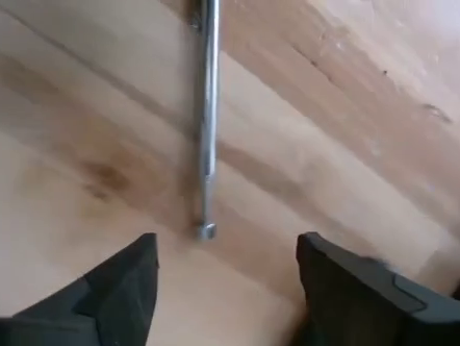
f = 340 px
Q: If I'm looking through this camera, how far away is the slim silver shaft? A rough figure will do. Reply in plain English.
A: About 6 inches.
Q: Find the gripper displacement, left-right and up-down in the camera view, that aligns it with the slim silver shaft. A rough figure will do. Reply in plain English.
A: About 0 inches to the left and 3 inches up.
